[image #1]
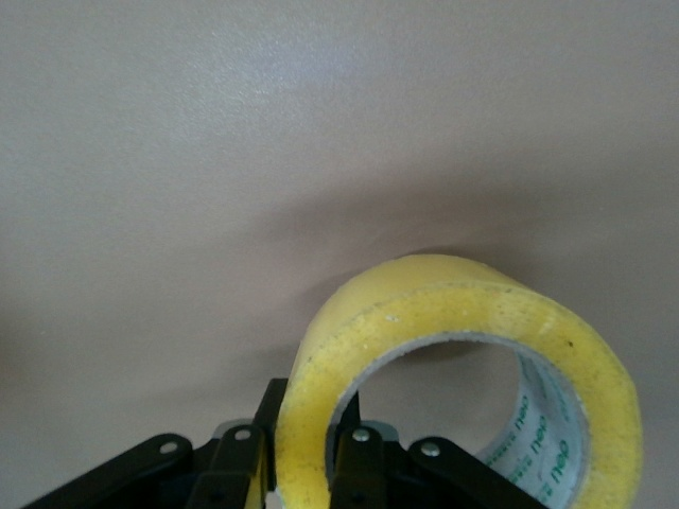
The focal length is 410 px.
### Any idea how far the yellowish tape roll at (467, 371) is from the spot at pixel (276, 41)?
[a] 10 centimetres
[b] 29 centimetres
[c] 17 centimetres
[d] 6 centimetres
[c] 17 centimetres

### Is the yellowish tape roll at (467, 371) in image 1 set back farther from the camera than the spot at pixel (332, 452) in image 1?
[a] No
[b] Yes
[b] Yes

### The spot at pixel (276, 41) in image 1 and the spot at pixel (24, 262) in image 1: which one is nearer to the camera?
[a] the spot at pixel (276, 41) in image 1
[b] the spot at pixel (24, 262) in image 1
[a] the spot at pixel (276, 41) in image 1

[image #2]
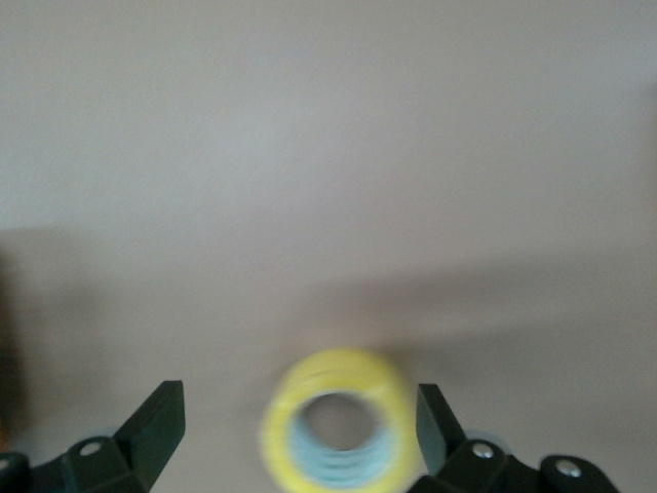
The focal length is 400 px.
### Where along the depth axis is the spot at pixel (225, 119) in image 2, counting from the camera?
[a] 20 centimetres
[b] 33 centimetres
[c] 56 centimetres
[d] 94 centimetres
[b] 33 centimetres

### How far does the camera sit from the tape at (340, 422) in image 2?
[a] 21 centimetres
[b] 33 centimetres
[b] 33 centimetres

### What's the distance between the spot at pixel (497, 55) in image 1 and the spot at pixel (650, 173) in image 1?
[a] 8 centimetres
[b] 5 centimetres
[a] 8 centimetres

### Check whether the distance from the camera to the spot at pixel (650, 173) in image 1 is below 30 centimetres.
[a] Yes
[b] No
[a] Yes

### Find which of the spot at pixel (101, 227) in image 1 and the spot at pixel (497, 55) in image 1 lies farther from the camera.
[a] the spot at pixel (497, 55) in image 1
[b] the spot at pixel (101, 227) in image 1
[b] the spot at pixel (101, 227) in image 1

